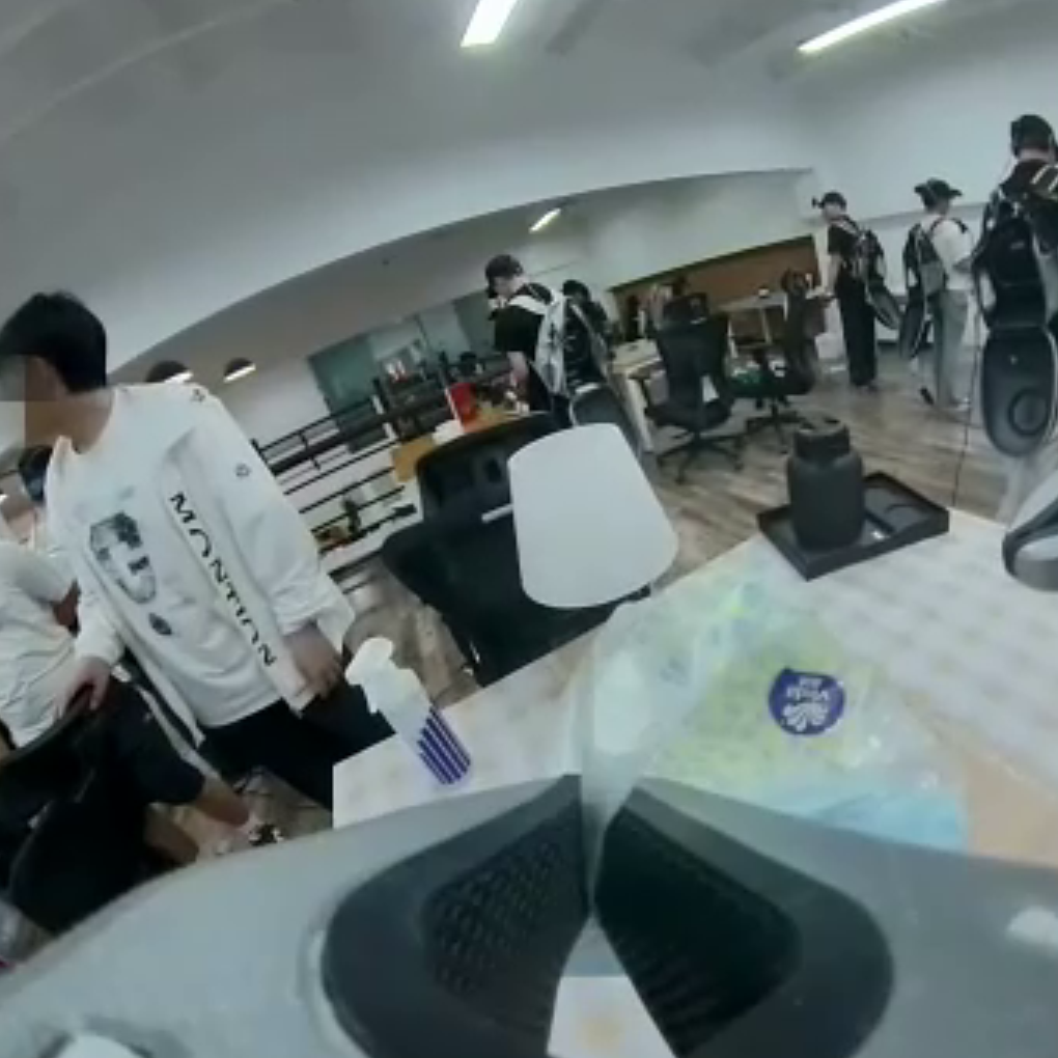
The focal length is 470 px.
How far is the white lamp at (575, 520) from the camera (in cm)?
57.6
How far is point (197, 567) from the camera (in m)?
0.765
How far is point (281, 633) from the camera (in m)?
0.851
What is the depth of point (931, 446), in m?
2.633
